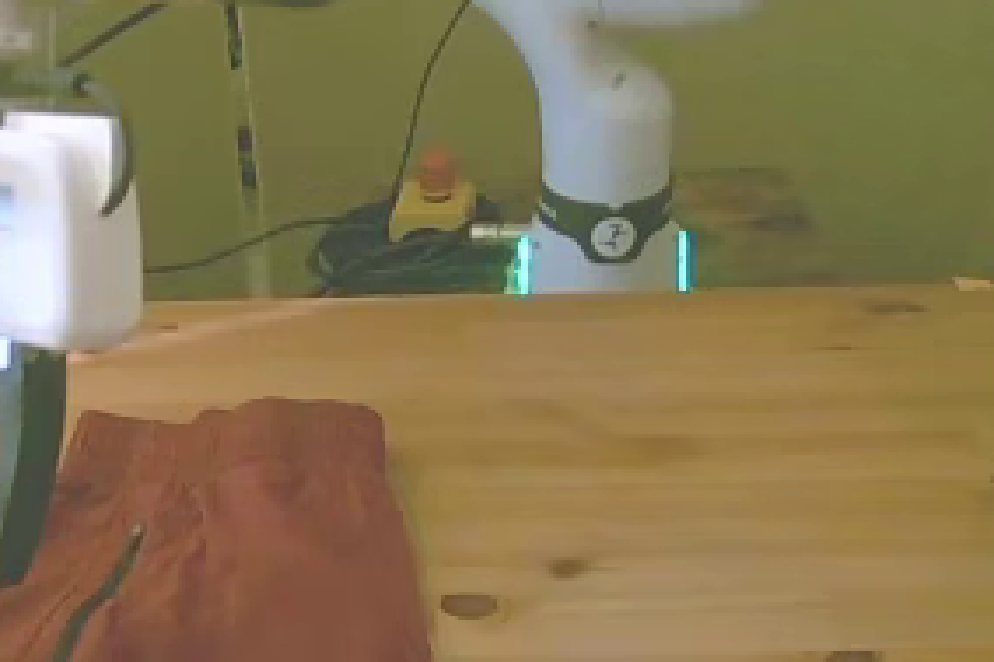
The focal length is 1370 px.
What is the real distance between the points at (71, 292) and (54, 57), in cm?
10.7
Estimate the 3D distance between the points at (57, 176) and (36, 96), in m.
0.042
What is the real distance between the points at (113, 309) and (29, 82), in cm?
8.6
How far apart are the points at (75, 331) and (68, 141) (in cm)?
6.4
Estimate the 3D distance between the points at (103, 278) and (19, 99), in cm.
7.5
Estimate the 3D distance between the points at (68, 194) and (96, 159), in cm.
1.7
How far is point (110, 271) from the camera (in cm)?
47.3
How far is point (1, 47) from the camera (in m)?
0.487
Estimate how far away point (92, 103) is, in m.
0.466
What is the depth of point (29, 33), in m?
0.496
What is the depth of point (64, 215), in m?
0.460
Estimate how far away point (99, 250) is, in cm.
46.8
